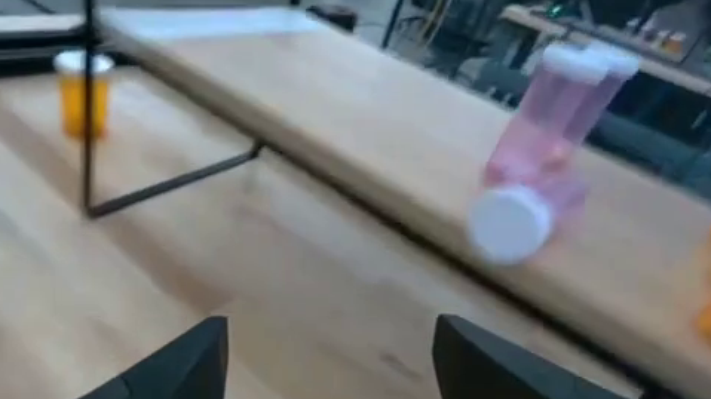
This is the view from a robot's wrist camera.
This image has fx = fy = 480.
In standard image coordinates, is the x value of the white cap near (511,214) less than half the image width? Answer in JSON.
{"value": "no"}
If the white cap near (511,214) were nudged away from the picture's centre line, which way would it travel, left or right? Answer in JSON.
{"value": "right"}
